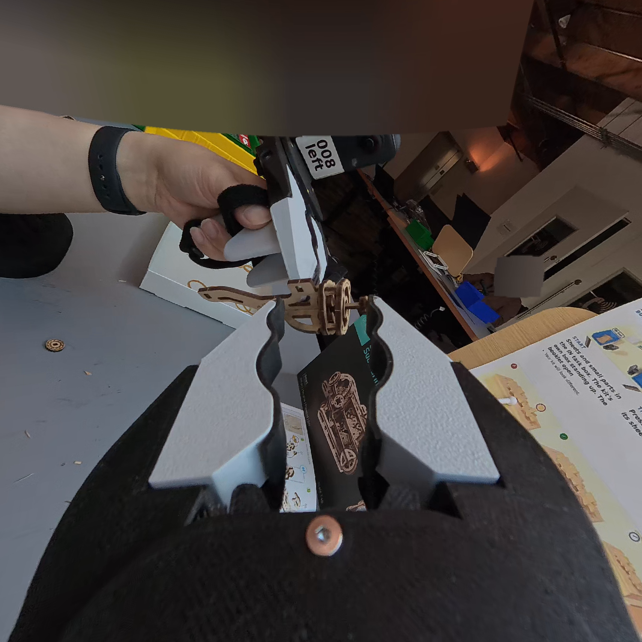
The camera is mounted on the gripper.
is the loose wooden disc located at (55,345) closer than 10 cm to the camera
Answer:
no
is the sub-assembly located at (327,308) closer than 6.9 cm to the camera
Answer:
no
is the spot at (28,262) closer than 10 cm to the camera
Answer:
no
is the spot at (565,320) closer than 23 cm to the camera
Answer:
no
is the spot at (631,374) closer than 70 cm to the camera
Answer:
yes
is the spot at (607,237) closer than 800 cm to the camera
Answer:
yes
